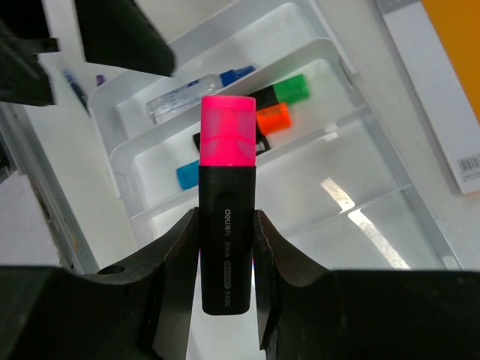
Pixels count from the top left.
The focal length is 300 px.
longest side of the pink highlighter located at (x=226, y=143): 10.1 centimetres.
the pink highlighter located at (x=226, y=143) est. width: 2.5 centimetres.
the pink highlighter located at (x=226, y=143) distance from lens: 13.1 centimetres.
